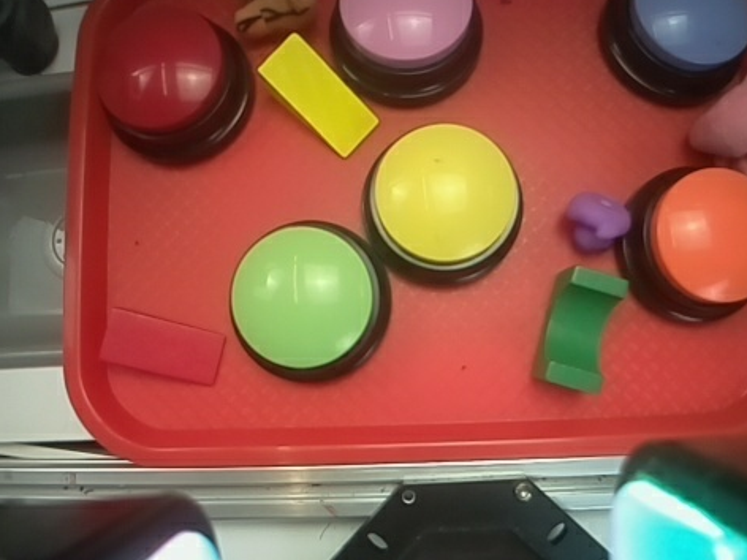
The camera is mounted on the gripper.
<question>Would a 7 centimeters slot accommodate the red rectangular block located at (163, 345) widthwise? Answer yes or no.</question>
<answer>yes</answer>
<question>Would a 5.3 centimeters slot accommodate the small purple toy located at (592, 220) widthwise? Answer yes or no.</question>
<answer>yes</answer>
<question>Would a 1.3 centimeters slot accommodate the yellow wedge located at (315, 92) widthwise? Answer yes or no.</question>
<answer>no</answer>
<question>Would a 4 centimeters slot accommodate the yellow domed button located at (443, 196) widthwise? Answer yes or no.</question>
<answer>no</answer>
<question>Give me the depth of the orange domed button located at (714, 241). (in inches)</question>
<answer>10.2 inches</answer>
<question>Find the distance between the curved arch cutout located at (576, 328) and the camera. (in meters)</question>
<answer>0.279 meters</answer>
